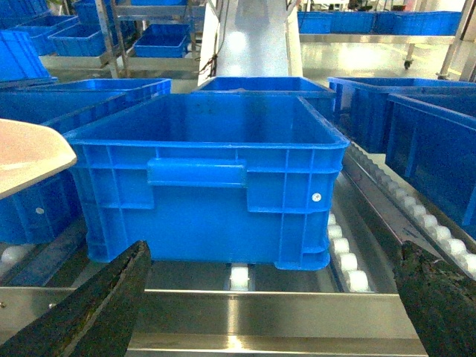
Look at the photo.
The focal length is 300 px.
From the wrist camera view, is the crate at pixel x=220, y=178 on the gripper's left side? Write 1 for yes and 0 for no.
1

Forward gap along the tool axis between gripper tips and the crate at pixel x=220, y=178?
194 millimetres.

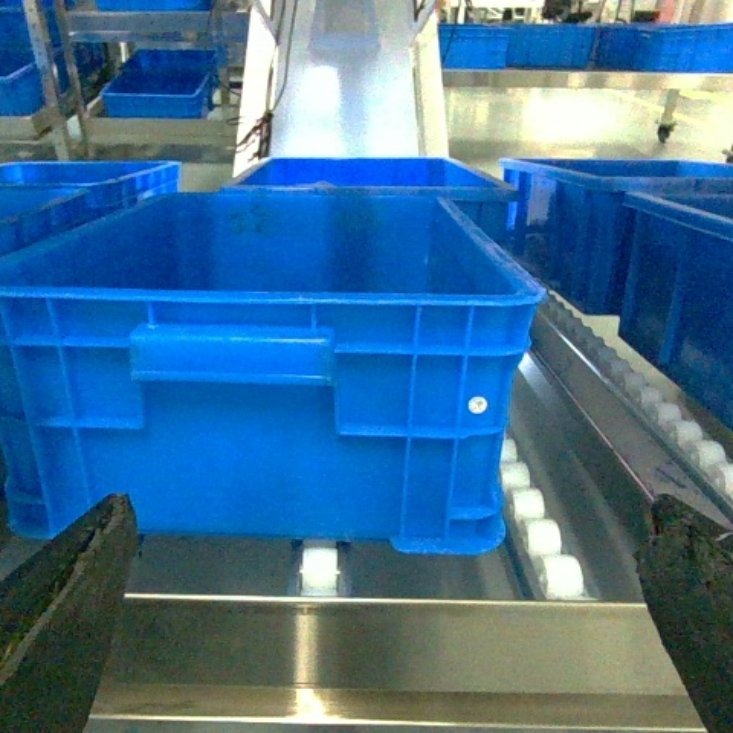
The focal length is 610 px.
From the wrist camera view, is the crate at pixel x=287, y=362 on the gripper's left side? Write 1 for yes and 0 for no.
1

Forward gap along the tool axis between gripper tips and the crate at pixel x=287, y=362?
194 millimetres.

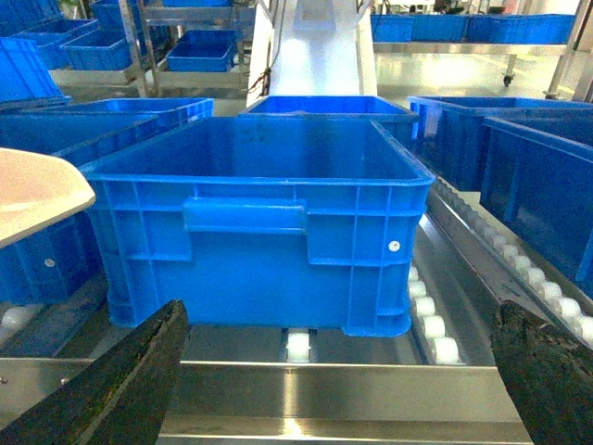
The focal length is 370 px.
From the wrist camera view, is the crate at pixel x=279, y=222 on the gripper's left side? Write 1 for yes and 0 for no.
1

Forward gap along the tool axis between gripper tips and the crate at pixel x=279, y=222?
193 millimetres.

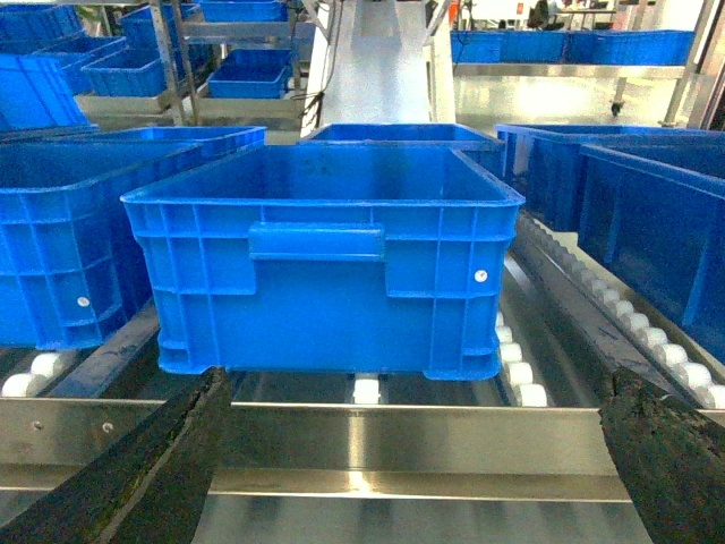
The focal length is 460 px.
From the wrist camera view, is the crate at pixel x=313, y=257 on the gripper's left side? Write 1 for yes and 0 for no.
1

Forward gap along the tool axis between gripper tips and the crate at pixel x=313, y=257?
232 millimetres.

